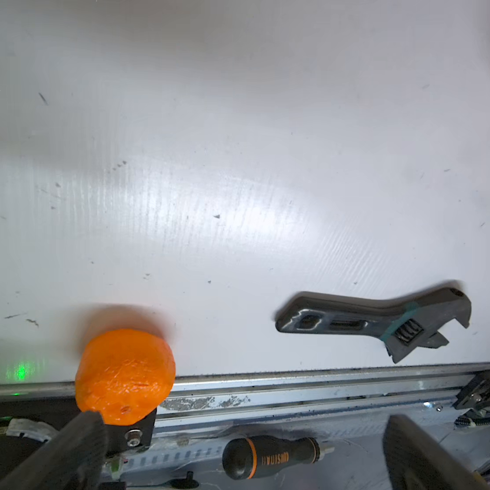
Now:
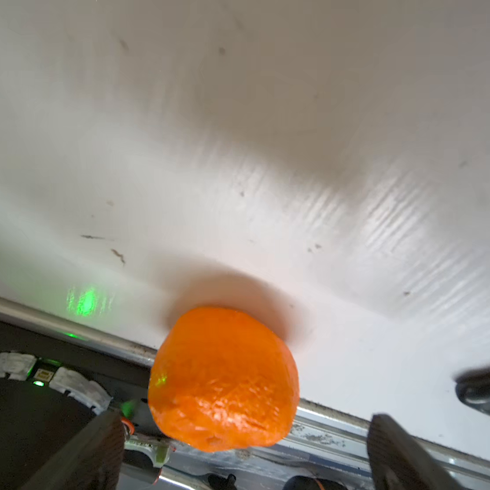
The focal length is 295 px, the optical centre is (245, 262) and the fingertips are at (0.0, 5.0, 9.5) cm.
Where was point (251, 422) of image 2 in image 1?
[137, 384]
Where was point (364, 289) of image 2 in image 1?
[187, 286]
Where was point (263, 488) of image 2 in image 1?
[216, 472]
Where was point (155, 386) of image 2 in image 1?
[77, 390]
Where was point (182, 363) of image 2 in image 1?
[88, 367]
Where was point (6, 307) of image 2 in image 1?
out of view
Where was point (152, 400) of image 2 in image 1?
[78, 399]
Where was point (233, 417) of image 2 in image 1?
[125, 385]
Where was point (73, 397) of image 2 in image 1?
[27, 437]
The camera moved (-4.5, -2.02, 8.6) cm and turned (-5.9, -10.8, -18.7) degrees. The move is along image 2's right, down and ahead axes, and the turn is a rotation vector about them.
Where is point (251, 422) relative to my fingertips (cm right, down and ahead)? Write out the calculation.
Match in image 1: (137, 384)
Lens distortion: small
Without the rotation = (137, 384) rotated by (5.9, 10.8, 18.7) degrees = (173, 316)
Shift in y = 316 − 422 = -106 px
Pixels from centre = 316 − 262 = 54 px
Depth = (focal length × move down − pixels from centre × move ahead) / shift = (295 × (-2.02) − 54 × 8.6) / (-106) = (-595.9 − 464.4) / (-106) = -1060.3 / (-106) = 10.0 cm
Right of the camera ≈ 0.2 cm
Down from the camera ≈ 5.1 cm
From the fingertips = (right, down, depth) − fingertips = (0.2, 5.1, 10.0) − (0.0, 5.0, 9.5) = (0.2, 0.1, 0.5) cm
Between the fingers? yes
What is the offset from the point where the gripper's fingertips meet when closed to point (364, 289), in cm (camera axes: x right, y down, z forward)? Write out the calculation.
Match in image 1: (187, 286)
Lens distortion: small
Without the rotation = (187, 286) rotated by (5.9, 10.8, 18.7) degrees = (243, 245)
Shift in x = 243 − 364 = -121 px
Pixels from centre = 243 − 245 = -2 px
Depth = (focal length × move right − pixels from centre × move ahead) / shift = (295 × (-4.5) − (-2) × 8.6) / (-121) = (-1327.5 − (-17.2)) / (-121) = -1310.3 / (-121) = 10.8 cm
Right of the camera = (x − centre x) × depth / focal length = (364 − 245) × 10.8 / 295 = 4.4 cm
Down from the camera = (y − centre y) × depth / focal length = (289 − 262) × 10.8 / 295 = 1.0 cm
From the fingertips = (right, down, depth) − fingertips = (4.4, 1.0, 10.8) − (0.0, 5.0, 9.5) = (4.4, -4.0, 1.3) cm
Between the fingers? no
